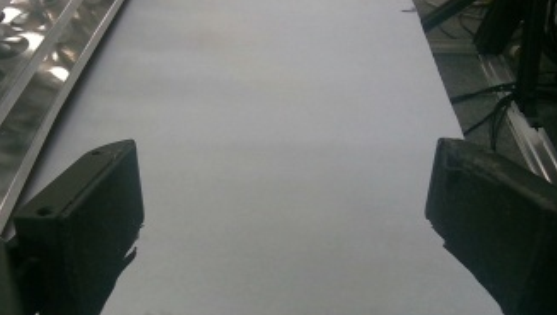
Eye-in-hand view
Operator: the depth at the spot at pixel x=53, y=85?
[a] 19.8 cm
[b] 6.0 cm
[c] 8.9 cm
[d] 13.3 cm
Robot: [a]
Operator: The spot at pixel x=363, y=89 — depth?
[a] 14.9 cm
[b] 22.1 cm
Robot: [b]
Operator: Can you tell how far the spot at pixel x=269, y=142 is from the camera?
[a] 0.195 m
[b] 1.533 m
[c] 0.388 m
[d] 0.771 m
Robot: [a]
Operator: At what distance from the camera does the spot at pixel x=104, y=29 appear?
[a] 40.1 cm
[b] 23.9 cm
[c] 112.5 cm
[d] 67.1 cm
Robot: [b]
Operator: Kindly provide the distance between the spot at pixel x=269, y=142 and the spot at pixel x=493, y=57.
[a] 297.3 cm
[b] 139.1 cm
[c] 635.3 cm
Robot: [b]
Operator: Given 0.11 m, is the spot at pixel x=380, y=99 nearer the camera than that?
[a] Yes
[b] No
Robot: [b]
